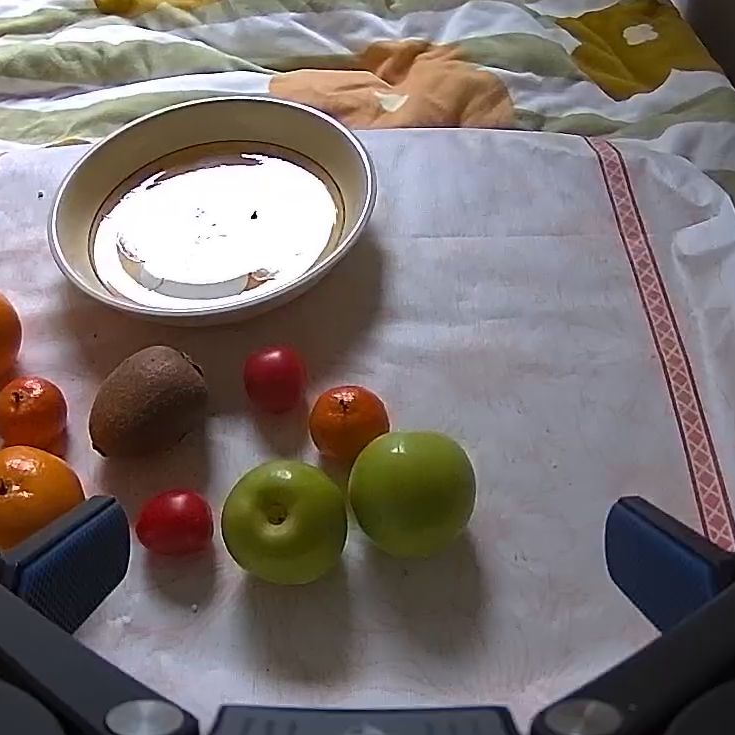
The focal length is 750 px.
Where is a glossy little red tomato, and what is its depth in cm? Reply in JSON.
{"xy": [276, 376], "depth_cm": 36.6}
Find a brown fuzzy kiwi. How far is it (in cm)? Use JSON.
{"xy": [146, 399], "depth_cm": 33.7}
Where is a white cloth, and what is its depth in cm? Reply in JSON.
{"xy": [531, 332], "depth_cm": 40.9}
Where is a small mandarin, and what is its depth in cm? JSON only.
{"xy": [31, 412], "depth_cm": 34.8}
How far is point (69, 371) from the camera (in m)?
0.396
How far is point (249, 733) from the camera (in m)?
0.056
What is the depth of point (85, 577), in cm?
11.1
